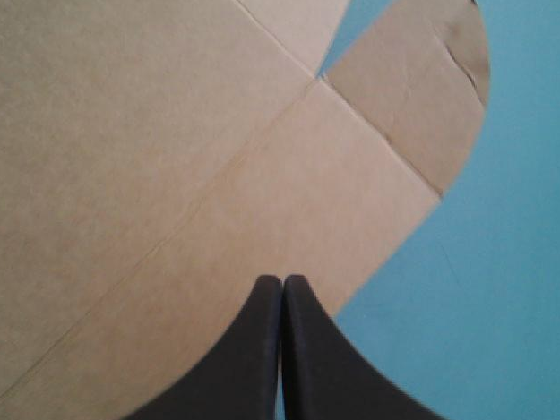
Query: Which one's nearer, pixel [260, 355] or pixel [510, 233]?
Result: Pixel [260, 355] sits closer.
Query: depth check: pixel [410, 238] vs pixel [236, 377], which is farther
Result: Probably pixel [410, 238].
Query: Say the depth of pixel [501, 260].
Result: Depth: 36.3 centimeters.
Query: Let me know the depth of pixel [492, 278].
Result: Estimated at 35.7 centimeters.
